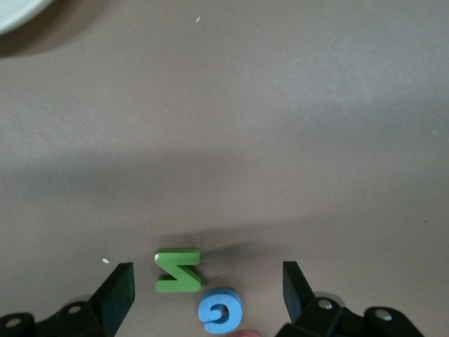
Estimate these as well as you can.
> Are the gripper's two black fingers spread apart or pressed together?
Spread apart
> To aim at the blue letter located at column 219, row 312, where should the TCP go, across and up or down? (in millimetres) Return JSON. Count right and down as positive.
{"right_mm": 7, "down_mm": 46}
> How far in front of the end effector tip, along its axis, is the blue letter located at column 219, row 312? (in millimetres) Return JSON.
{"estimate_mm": 25}
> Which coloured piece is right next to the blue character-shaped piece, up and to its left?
A green piece shaped like a Z or N is next to it.
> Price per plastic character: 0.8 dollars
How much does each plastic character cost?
Each plastic character costs 0.8 dollars.
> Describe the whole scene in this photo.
A mostly empty grey surface is seen from above, with a few small colourful character-shaped pieces near the bottom between two black gripper fingers. Part of a white rounded object shows in the top left corner, and a few tiny pale specks are scattered on the surface.
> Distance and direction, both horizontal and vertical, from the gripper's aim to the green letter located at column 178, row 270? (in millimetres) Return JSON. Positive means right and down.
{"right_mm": -22, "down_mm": 14}
